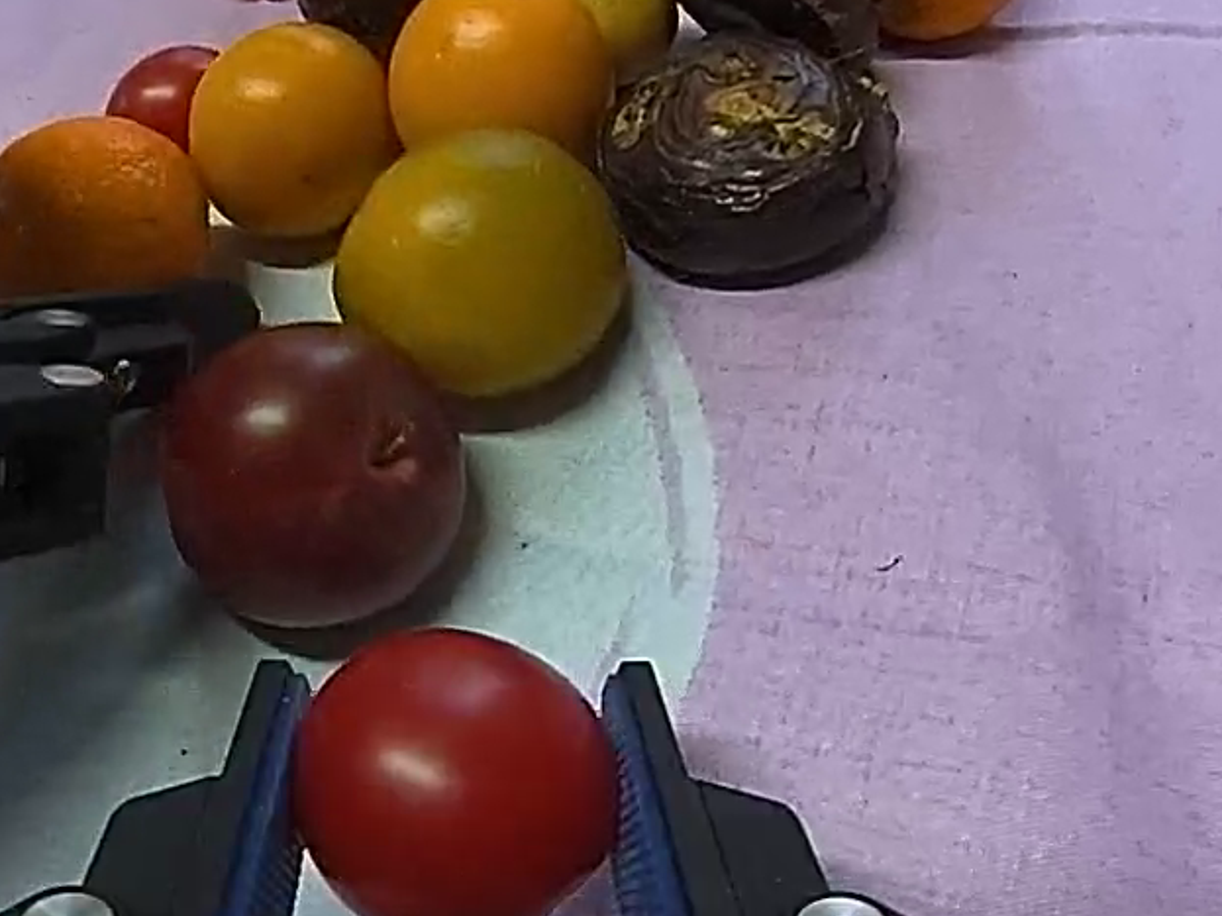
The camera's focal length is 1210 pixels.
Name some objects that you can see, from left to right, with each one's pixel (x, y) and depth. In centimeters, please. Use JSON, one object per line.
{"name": "small orange fruit", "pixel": [289, 132], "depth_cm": 19.5}
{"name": "small orange fruit", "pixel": [495, 261], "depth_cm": 16.2}
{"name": "dark brown mushroom", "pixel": [740, 159], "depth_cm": 16.8}

